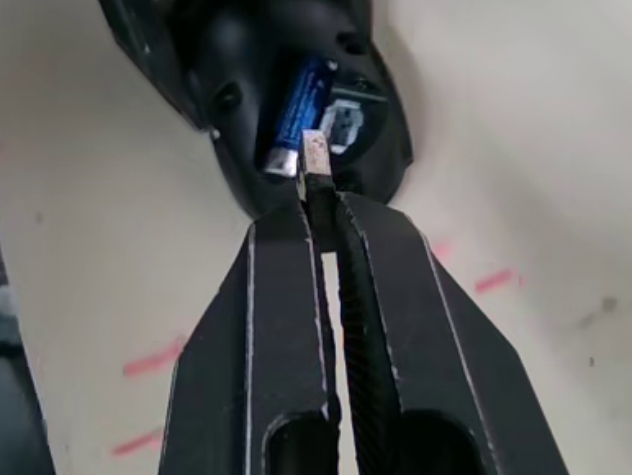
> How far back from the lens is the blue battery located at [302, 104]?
18.9 cm
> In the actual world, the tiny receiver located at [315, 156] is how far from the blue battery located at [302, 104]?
8.3 cm
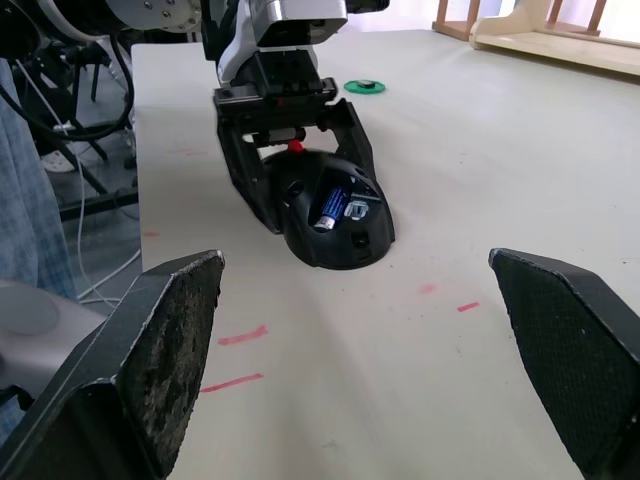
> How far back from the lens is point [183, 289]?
7.7 cm
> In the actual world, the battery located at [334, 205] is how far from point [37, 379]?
31.4 cm
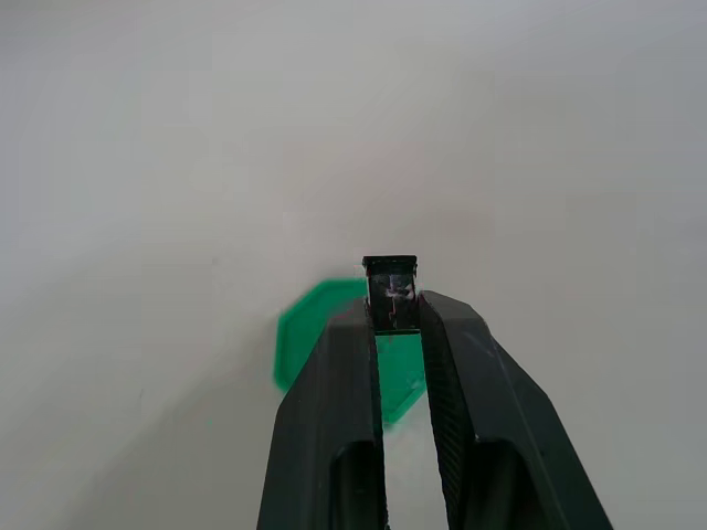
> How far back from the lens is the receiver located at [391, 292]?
10.0 cm
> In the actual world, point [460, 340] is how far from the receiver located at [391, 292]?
2.9 cm
